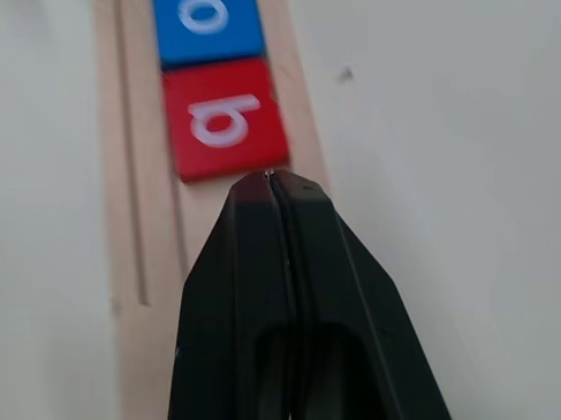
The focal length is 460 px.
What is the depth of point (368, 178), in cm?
14.3
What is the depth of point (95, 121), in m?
0.143
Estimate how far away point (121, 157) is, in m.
0.139
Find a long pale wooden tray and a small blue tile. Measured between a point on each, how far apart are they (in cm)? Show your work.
Long pale wooden tray: pixel (161, 218), depth ≈ 13.4 cm
Small blue tile: pixel (207, 17), depth ≈ 14.8 cm
Gap across the image ≈ 6.4 cm
Depth gap = 14.8 − 13.4 = 1.4 cm
Straight-line distance = √(gap across the image² + depth gap²) = √(6.4² + 1.4²) = 6.6 cm
